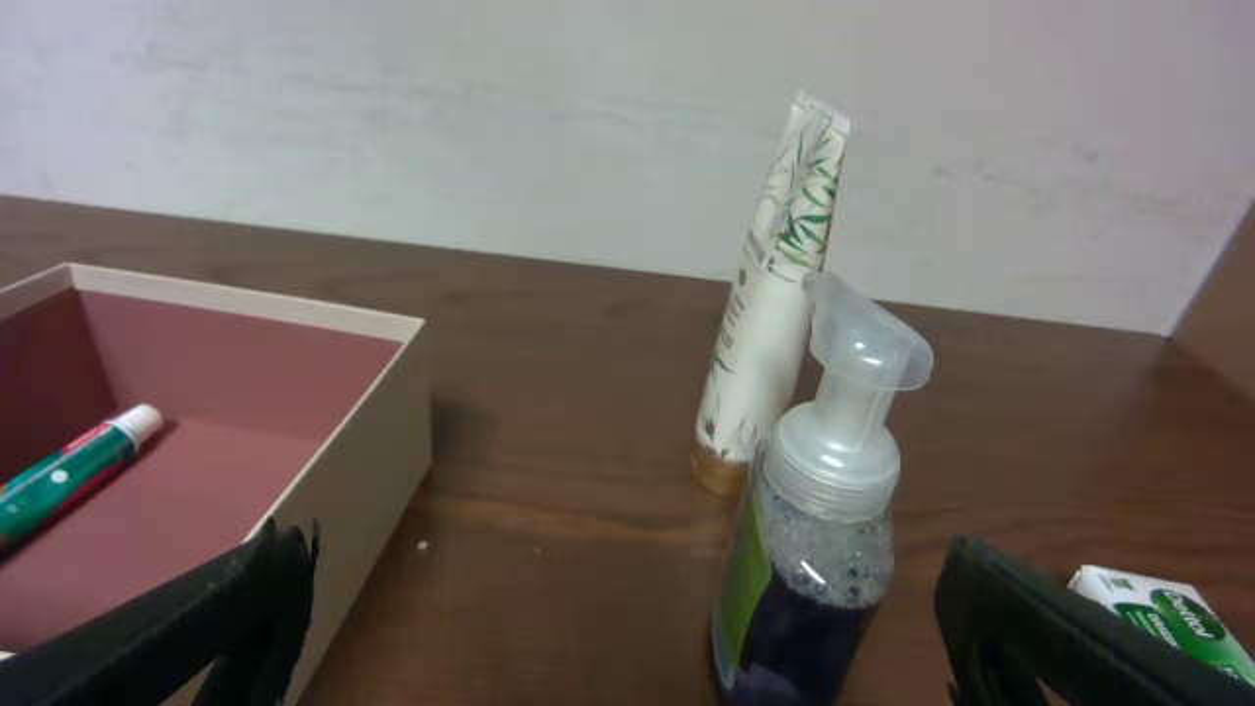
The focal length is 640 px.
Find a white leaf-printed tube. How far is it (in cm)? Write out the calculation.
Pixel: (755, 361)
Edges: (721, 493), (822, 104)
Apparent size = sqrt((822 - 721)^2 + (493 - 104)^2) = 402 px
True size ≈ 20.5 cm
Distance from the camera = focal length * true size / apparent size = 640 * 20.5 / 402 = 32.6 cm
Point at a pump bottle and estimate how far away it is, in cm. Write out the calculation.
Pixel: (808, 569)
Edges: (750, 481), (889, 515)
Apparent size = sqrt((889 - 750)^2 + (515 - 481)^2) = 143 px
True size ≈ 4.5 cm
Distance from the camera = focal length * true size / apparent size = 640 * 4.5 / 143 = 20.1 cm
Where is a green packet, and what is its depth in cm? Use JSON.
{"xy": [1161, 605], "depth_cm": 28.4}
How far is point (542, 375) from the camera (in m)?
0.44
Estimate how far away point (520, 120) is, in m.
0.54
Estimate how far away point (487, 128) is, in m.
0.55
